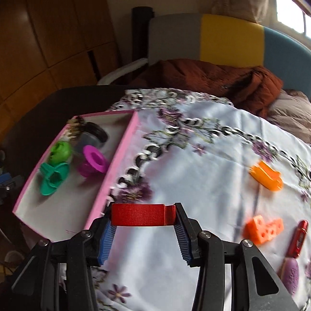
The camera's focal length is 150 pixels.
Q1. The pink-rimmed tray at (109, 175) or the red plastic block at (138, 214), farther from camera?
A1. the pink-rimmed tray

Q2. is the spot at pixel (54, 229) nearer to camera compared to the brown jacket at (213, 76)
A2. yep

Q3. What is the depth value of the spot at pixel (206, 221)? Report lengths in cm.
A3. 18.3 cm

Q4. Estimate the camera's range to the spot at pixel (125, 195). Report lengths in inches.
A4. 8.7 in

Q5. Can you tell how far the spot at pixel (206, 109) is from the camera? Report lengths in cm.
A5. 35.3 cm

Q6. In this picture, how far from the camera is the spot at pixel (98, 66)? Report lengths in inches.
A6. 41.4 in

